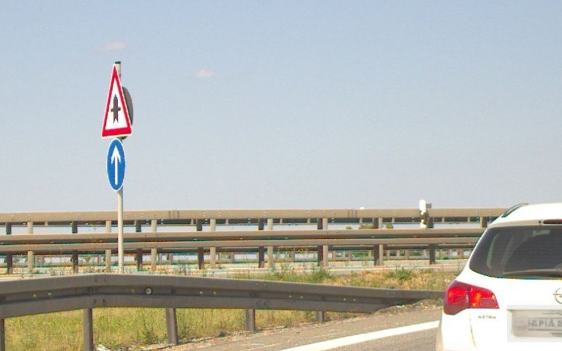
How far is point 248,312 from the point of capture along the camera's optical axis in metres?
25.9

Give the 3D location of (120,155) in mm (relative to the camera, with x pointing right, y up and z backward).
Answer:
(-2294, 286, -32430)

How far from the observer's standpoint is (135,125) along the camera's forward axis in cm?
3222

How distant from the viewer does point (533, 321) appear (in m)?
13.5

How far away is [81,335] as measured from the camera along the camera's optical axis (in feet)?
71.3

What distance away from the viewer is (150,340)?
21721 mm

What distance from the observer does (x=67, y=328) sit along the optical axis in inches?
897

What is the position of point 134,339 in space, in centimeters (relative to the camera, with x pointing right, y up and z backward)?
(-138, -154, -2140)

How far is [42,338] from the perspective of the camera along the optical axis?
20.9 metres

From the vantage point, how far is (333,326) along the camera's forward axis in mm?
23262

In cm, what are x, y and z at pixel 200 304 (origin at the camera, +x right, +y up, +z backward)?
(-81, -130, -2291)

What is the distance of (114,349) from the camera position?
788 inches
